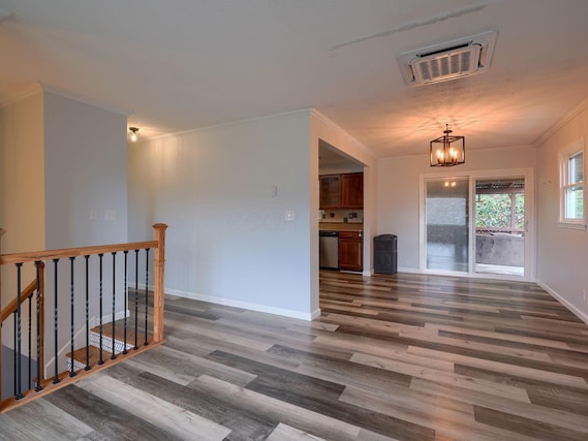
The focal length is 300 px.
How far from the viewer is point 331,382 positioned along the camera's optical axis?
2.27 meters

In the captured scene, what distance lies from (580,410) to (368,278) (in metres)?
4.03

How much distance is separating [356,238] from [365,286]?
145 cm

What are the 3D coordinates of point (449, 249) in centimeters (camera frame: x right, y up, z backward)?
(319, -59, -622)

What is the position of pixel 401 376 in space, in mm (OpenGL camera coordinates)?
(840, -1219, -2360)

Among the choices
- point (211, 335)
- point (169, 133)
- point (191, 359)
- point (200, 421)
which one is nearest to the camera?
point (200, 421)

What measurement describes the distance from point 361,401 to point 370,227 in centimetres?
449

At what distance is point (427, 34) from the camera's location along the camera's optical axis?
211 centimetres

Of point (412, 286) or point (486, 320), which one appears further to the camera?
point (412, 286)

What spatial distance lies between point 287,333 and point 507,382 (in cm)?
192

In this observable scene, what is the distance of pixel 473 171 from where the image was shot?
594 cm

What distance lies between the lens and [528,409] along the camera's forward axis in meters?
1.96

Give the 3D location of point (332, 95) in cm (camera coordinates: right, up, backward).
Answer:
(40, 130, -314)

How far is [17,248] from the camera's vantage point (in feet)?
10.8

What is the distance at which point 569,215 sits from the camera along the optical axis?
412cm

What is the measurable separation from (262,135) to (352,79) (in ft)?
4.82

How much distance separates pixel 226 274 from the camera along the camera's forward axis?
418cm

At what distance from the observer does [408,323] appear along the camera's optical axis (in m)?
3.48

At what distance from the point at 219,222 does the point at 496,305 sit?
4026 millimetres

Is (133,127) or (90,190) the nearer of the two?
(90,190)

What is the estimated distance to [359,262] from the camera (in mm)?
6447

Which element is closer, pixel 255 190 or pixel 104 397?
pixel 104 397

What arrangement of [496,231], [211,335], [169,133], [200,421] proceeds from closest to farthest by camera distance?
[200,421], [211,335], [169,133], [496,231]
